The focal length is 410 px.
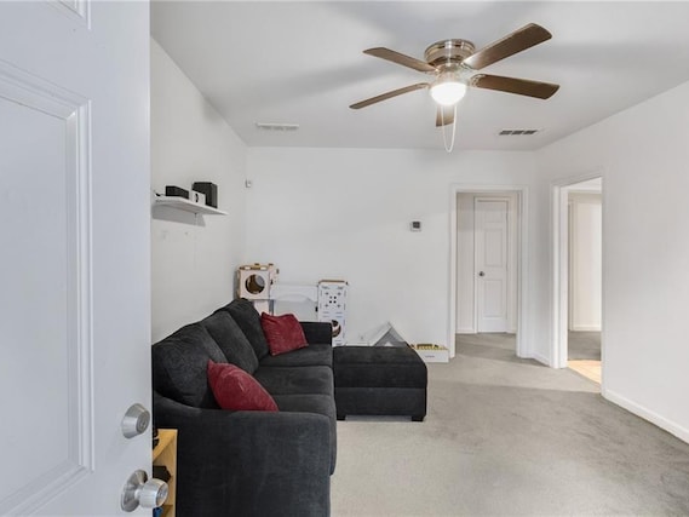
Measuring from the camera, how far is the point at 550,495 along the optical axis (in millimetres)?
2216

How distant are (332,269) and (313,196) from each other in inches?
35.6

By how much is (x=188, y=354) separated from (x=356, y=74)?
2045 millimetres

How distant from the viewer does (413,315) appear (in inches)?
196

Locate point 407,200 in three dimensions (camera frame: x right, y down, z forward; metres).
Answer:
(0.76, -0.70, 4.96)

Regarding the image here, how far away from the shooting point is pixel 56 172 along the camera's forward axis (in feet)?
1.76

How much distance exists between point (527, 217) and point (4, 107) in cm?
521

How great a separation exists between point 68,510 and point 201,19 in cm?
224

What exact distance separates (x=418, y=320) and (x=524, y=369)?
4.15 ft

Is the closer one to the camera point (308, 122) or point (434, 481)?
point (434, 481)

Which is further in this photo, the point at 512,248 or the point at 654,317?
the point at 512,248

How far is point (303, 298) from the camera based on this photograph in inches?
184

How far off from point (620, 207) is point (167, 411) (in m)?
3.73

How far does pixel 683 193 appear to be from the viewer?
291 cm

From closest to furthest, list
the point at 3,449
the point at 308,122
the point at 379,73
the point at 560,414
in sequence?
1. the point at 3,449
2. the point at 379,73
3. the point at 560,414
4. the point at 308,122

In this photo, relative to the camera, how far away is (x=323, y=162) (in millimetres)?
4895

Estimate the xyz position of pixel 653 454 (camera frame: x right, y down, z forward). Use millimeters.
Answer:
(2000, 1272, 2685)

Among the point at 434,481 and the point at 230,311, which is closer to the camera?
the point at 434,481

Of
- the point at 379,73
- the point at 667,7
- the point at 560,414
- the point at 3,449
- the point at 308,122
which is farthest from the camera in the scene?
the point at 308,122

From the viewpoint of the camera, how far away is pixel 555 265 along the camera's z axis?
14.9ft

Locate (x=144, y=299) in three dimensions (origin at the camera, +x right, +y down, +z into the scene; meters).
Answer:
(-0.36, 0.07, 0.74)

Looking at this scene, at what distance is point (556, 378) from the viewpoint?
166 inches

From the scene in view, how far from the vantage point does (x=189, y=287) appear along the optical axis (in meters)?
3.05
